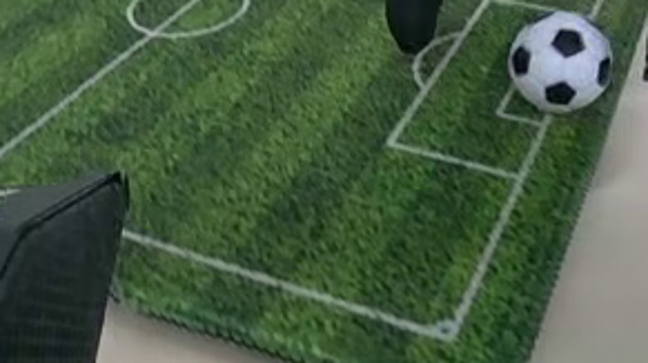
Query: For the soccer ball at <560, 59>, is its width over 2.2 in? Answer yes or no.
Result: No.
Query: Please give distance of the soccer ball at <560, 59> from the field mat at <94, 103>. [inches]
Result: roughly 4.2 in
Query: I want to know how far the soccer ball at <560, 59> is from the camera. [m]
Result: Roughly 0.192 m from the viewpoint.
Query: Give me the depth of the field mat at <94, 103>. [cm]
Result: Close to 20.4 cm.
